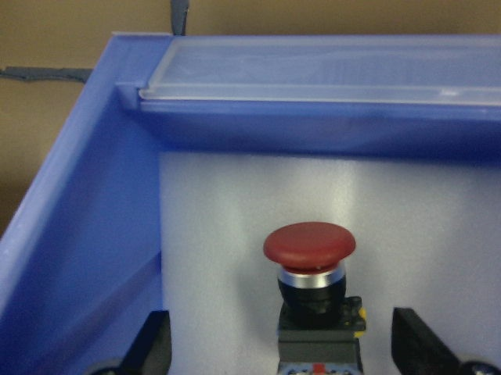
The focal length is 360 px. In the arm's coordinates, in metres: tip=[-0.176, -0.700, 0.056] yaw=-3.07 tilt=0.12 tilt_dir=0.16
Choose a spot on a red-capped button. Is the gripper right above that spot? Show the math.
Red-capped button: at (311, 246)
Spot straight below the gripper: (280, 302)
Offset right in the image ≈ 0.015 m
Offset up in the image ≈ 0.029 m
Image right, in the arm's axes = (cos(yaw), sin(yaw)) = (cos(-3.07), sin(-3.07)) = (-0.997, -0.072)
Image up, in the arm's axes = (-sin(yaw), cos(yaw)) = (0.072, -0.997)
Move = offset right × image right + offset up × image up = 0.015 × (-0.997, -0.072) + 0.029 × (0.072, -0.997) = (-0.013, -0.030) m
Goal = tip + move = (-0.176, -0.700) + (-0.013, -0.030) = (-0.189, -0.730) m
Length of the move = √((-0.013)² + (-0.030)²) = 0.033 m
Lined up (within 0.02 m)? 0.033 ≥ 0.02, so no
